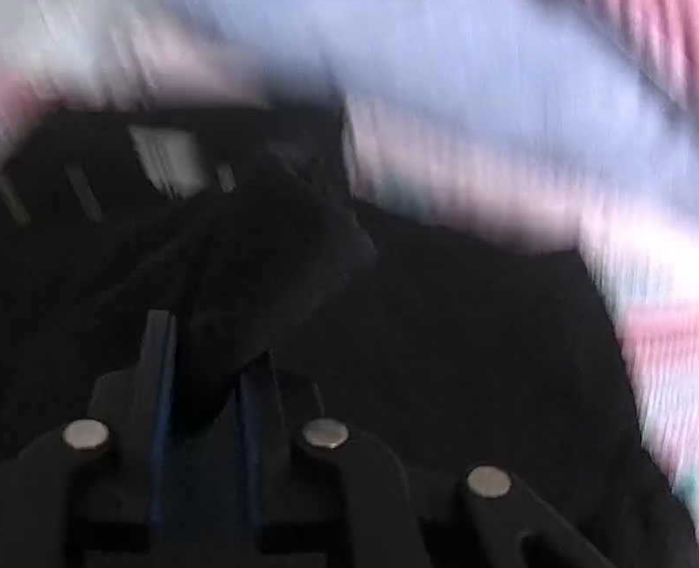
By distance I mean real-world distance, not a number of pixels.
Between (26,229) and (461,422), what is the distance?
0.879ft

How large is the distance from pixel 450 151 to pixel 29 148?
34.6 centimetres

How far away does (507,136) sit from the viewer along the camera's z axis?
44.8 cm

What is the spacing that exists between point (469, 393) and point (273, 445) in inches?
9.32

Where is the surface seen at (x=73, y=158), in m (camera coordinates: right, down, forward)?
(-0.188, -0.084, 0.327)

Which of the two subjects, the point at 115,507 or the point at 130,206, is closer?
the point at 115,507

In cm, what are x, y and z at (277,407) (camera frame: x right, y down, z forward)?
(-1.1, 2.1, 8.8)

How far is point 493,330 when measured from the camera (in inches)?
13.21

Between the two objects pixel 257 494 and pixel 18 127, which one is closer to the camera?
pixel 257 494

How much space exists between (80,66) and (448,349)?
42.1 cm

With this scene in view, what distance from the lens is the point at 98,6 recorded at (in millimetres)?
555

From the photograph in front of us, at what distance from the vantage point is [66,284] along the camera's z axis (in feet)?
0.811

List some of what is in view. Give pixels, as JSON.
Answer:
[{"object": "sleeve cuff", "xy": [272, 251]}]

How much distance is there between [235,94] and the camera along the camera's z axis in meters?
0.398

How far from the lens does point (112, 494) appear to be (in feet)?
0.208

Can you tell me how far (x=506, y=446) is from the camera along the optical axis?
28.3cm

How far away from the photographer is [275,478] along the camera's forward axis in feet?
0.245
